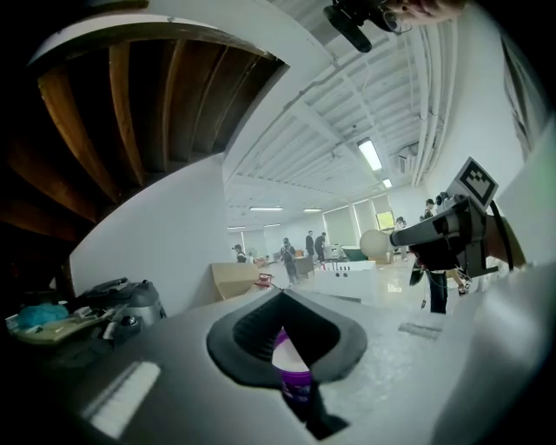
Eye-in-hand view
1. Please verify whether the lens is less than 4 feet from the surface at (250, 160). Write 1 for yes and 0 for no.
0
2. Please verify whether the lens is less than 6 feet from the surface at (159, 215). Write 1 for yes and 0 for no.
1
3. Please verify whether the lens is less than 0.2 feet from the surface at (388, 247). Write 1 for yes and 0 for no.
0
